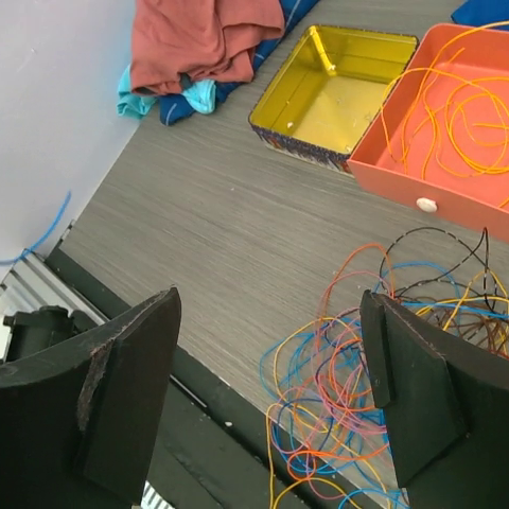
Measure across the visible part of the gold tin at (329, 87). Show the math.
True size ≈ 18.0 cm
Opposite edges: (292, 155), (361, 30)
Size in pixels = sqrt((361 - 292)^2 + (155 - 30)^2) = 143 px
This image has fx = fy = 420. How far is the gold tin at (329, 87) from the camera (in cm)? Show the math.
Distance from the camera = focal length * true size / size in pixels = 420 * 18.0 / 143 = 52.9 cm
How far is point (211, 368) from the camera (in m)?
0.50
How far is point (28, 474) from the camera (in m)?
0.07
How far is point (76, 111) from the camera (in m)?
0.72
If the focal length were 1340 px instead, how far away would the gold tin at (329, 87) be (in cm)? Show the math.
Distance from the camera = focal length * true size / size in pixels = 1340 * 18.0 / 143 = 168.7 cm
